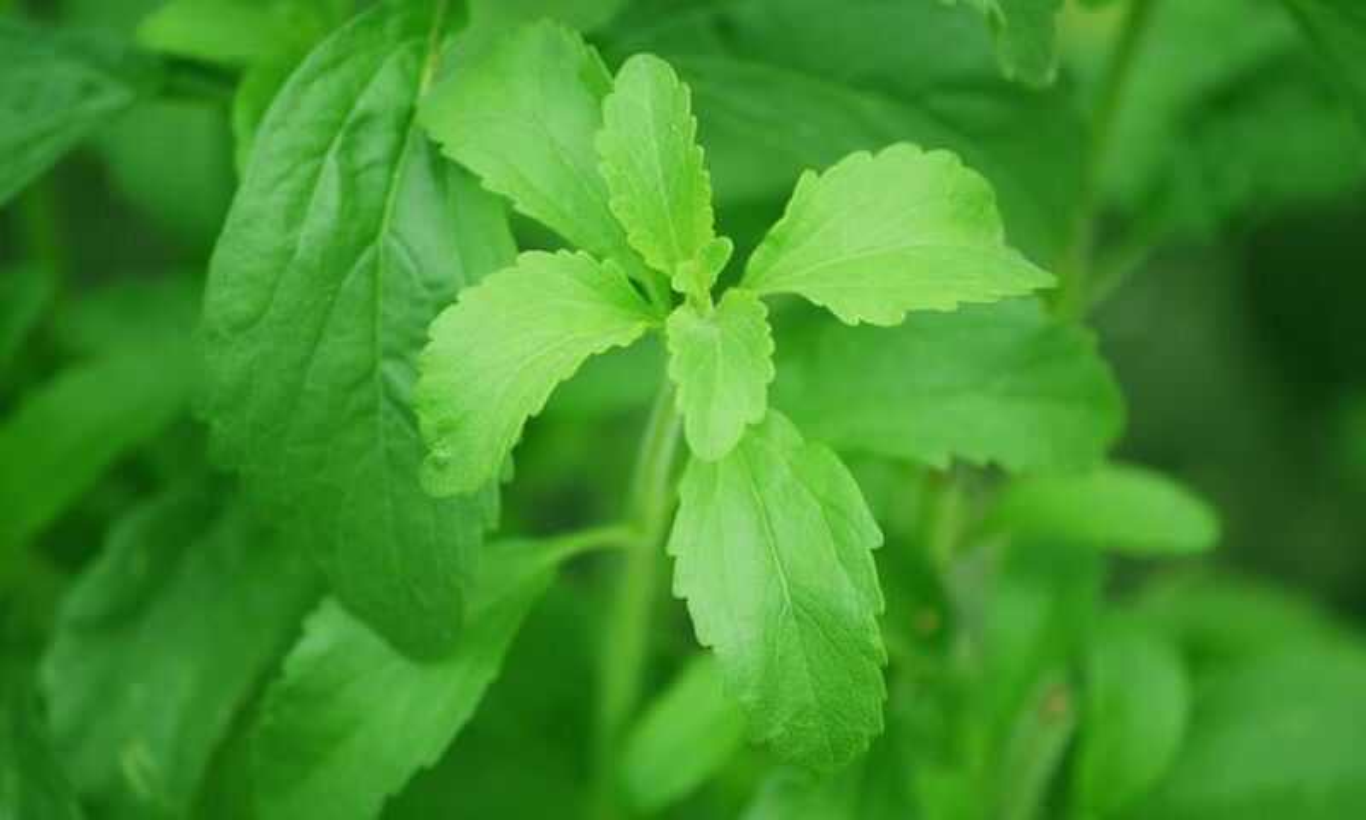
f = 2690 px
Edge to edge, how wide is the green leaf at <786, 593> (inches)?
About 0.7 in, judging by the image.
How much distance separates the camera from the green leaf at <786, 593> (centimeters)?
The depth is 24.9 cm.
